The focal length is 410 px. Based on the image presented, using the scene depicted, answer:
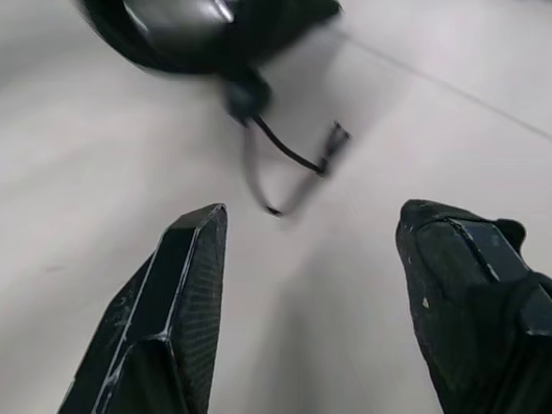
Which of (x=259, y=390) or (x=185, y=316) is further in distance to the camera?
(x=259, y=390)

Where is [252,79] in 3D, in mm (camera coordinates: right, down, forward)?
(-8, -42, 136)

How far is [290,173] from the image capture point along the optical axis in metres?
0.155

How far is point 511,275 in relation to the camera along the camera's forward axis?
0.064 meters

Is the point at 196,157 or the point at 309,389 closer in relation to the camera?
the point at 309,389

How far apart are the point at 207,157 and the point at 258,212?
0.031 meters

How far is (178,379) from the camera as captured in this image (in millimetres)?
63

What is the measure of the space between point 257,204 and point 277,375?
57 mm

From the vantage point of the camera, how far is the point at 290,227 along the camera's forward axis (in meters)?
0.139

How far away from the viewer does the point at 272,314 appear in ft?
0.396

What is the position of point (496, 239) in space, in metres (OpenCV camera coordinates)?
(0.038, 0.006, 0.071)

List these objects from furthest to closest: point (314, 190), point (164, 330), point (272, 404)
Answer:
point (314, 190)
point (272, 404)
point (164, 330)

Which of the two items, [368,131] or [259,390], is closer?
[259,390]

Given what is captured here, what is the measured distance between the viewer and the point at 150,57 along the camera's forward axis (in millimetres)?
117

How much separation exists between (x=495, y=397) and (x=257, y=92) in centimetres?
10.9

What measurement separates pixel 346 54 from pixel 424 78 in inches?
1.55

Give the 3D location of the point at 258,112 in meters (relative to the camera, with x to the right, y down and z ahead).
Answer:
(-0.006, -0.033, 0.143)

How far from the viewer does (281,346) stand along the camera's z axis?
0.380 feet

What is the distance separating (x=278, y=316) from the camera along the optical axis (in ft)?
0.395

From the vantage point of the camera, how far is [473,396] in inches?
2.55

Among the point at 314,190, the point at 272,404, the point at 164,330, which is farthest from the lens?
the point at 314,190

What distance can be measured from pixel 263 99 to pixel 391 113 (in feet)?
0.222
